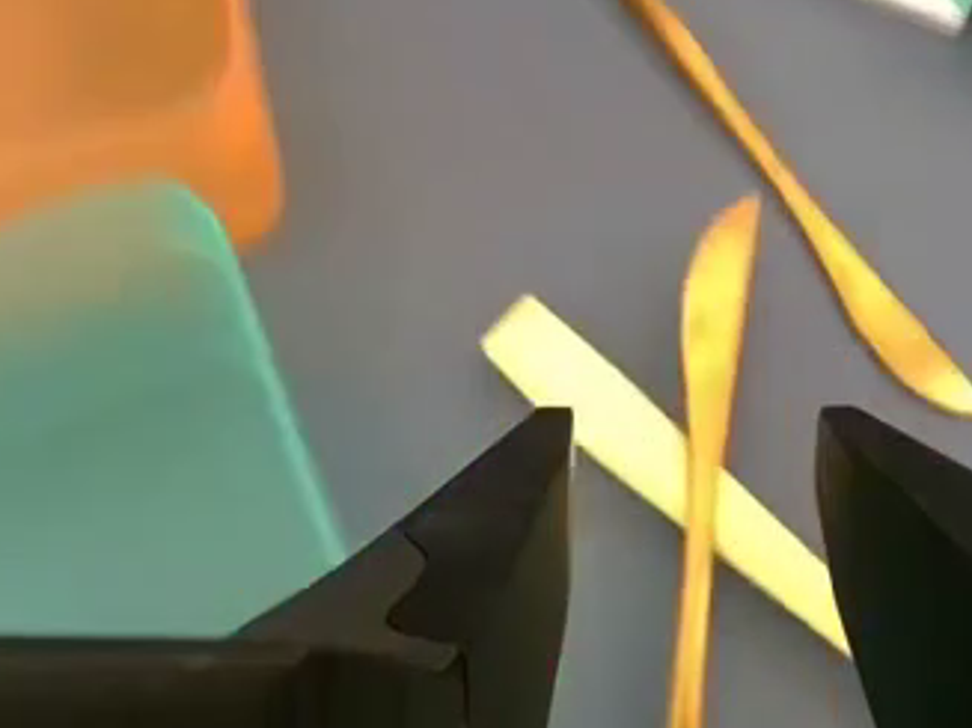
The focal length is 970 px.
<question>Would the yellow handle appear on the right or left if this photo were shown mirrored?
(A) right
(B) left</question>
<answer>B</answer>
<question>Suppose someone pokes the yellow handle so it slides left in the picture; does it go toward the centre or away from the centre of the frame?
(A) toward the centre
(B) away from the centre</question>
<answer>A</answer>
